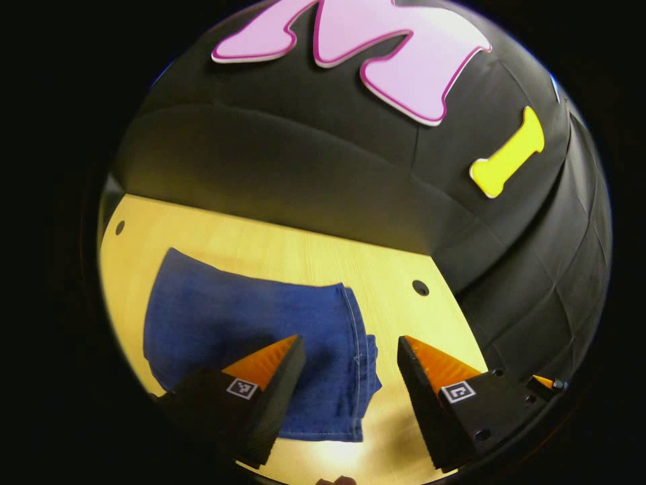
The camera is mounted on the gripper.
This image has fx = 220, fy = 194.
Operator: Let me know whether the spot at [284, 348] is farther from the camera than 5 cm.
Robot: yes
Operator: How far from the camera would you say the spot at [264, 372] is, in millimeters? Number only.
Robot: 83
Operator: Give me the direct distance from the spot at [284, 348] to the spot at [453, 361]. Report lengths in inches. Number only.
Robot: 3.8
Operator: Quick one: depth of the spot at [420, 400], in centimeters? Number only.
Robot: 6.7
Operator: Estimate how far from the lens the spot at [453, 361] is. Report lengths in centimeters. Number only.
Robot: 8.2
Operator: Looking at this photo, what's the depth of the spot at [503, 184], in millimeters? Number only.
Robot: 264
